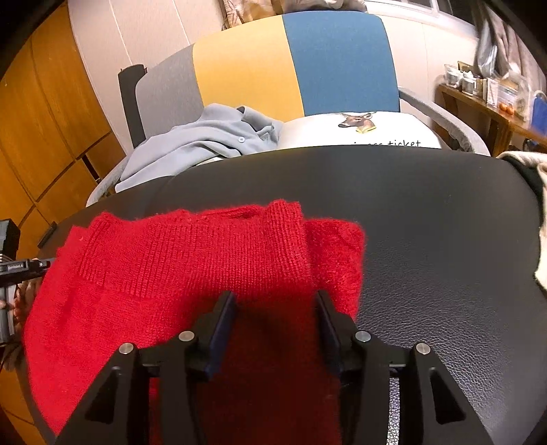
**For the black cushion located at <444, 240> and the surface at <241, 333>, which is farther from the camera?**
The black cushion located at <444, 240>, I'd say.

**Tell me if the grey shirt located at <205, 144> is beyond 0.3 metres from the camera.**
yep

